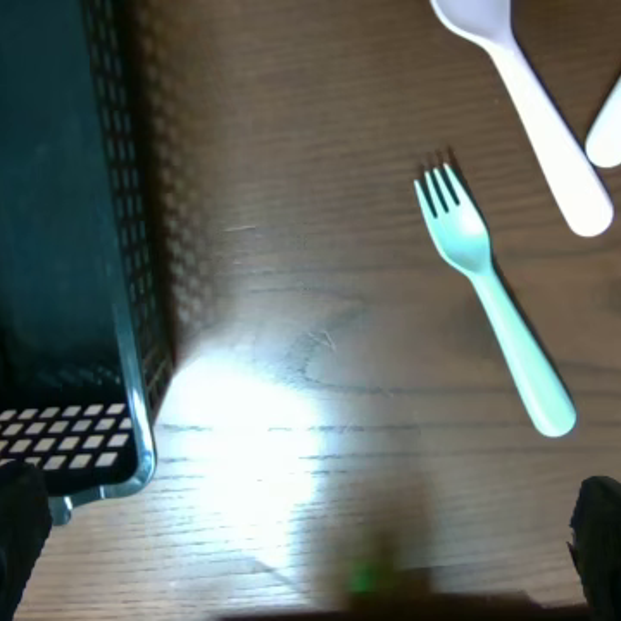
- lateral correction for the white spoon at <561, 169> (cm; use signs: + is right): 12
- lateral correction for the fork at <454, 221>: right
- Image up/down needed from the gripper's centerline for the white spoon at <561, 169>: up
